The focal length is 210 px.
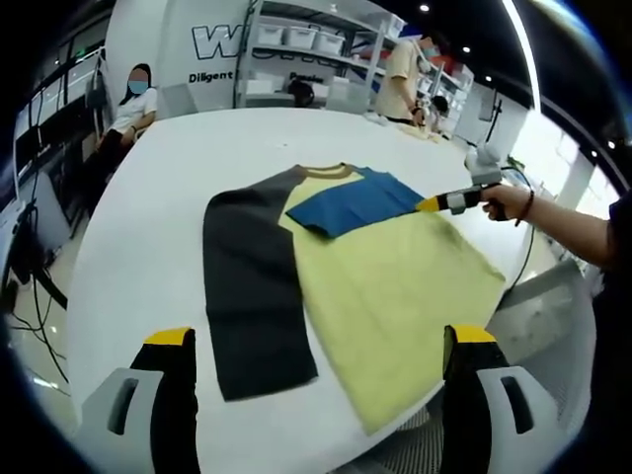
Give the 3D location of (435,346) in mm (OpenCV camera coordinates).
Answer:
(132, 125, 191)

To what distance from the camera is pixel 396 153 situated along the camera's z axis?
26.35 inches

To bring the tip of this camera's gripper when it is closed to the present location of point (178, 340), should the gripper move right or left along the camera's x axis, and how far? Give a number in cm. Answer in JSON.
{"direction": "left", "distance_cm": 6.7}

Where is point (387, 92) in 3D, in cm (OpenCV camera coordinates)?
(48.8, -106.2, 121.7)

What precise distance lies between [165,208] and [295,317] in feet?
0.880

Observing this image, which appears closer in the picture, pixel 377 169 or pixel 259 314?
pixel 259 314

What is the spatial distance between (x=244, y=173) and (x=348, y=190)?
204 millimetres

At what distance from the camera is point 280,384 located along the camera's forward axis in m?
0.145

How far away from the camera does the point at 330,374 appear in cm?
16.1

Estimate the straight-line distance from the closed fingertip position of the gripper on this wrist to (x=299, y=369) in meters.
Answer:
0.077

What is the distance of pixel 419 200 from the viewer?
421 mm

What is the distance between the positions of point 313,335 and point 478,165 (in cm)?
37.1

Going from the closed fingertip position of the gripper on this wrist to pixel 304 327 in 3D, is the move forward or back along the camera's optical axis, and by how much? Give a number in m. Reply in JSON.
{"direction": "forward", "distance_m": 0.065}

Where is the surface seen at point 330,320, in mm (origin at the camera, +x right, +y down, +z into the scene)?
(9, 84, 199)

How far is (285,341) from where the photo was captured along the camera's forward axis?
176 mm

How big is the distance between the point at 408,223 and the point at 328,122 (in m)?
0.669

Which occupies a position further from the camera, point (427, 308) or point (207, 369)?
point (427, 308)

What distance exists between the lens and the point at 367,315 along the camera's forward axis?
210mm

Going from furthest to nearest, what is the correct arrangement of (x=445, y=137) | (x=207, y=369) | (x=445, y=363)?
(x=445, y=137) > (x=207, y=369) > (x=445, y=363)

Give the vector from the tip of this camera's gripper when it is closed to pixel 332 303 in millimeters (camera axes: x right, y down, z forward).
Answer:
(14, 19, 88)

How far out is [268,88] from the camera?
1665 millimetres

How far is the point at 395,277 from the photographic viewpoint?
25.6 cm

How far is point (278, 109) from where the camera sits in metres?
0.907

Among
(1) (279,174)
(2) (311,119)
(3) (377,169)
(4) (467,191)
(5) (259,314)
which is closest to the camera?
(5) (259,314)

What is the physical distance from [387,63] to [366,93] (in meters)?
1.126

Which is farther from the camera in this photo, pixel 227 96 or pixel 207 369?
pixel 227 96

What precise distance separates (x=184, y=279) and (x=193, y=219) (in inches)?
4.15
